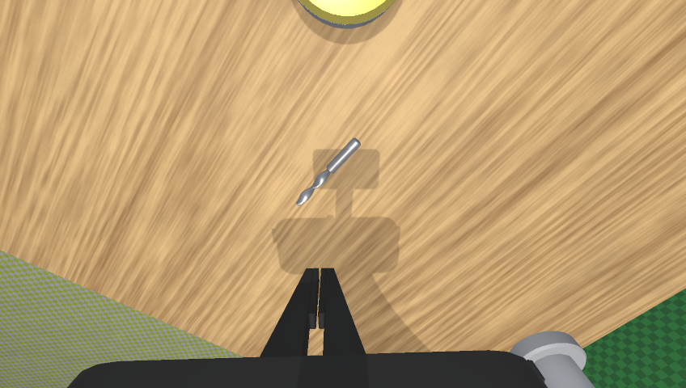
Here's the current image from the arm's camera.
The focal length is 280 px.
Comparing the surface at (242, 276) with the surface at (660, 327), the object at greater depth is the surface at (660, 327).
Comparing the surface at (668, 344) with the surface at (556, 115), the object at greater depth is the surface at (668, 344).
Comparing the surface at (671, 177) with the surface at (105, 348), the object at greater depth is the surface at (105, 348).
